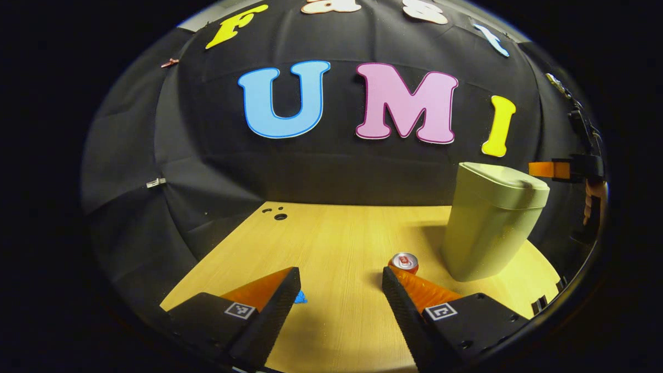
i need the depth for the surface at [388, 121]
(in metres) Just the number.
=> 0.526
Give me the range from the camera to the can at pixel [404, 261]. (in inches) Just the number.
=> 11.0
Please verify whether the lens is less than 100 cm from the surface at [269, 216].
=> Yes.
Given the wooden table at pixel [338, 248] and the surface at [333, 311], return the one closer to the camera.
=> surface at [333, 311]
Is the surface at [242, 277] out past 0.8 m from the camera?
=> No.
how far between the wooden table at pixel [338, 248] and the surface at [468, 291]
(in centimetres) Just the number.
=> 38.8
